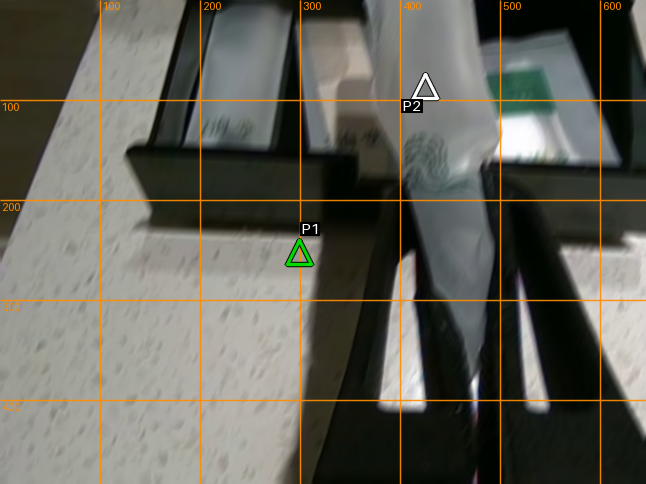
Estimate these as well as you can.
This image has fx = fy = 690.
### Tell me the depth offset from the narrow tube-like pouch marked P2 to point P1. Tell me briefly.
The gap is 0.181 meters.

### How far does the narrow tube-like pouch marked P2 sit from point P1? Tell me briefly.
Close to 0.186 meters.

